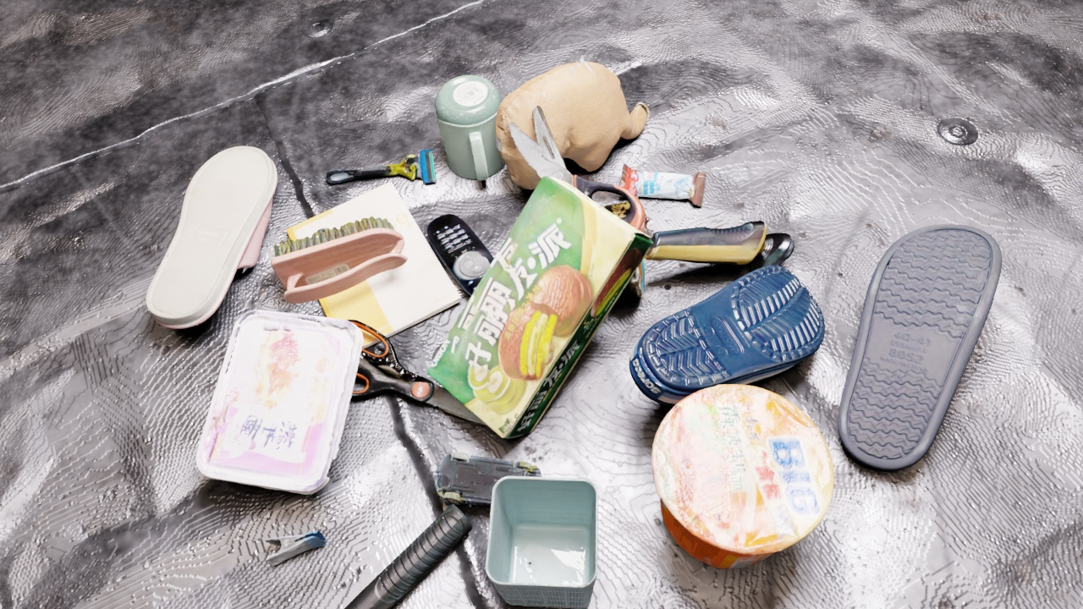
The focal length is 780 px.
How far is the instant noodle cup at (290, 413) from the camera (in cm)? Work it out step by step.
Opposite edges: (300, 313), (257, 486)
Actual span across the line of sight ≈ 18.0 cm
Span in pixels = √((300 - 257)² + (486 - 313)²) = 178 px
Distance from the camera = focal length · actual span / span in pixels = 780 · 18.0 / 178 = 78.9 cm
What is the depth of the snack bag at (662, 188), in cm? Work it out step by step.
Opposite edges: (621, 176), (704, 190)
Actual span across the line of sight ≈ 10.3 cm
Span in pixels = √((704 - 621)² + (190 - 176)²) = 84 px
Distance from the camera = focal length · actual span / span in pixels = 780 · 10.3 / 84 = 95.6 cm
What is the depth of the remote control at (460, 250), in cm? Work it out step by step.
Opposite edges: (434, 219), (481, 278)
Actual span across the line of sight ≈ 8.9 cm
Span in pixels = √((481 - 434)² + (278 - 219)²) = 75 px
Distance from the camera = focal length · actual span / span in pixels = 780 · 8.9 / 75 = 92.6 cm
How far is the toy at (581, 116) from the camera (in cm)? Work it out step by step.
Opposite edges: (504, 162), (645, 104)
Actual span across the line of sight ≈ 18.5 cm
Span in pixels = √((645 - 504)² + (162 - 104)²) = 152 px
Distance from the camera = focal length · actual span / span in pixels = 780 · 18.5 / 152 = 94.9 cm
